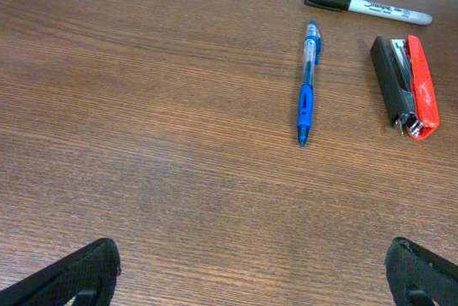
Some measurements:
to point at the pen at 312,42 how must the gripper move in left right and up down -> 5.3cm right, then 5.3cm up
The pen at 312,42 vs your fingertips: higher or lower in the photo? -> higher
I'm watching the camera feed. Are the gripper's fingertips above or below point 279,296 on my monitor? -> above
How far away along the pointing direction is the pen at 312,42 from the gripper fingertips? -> 20.5cm
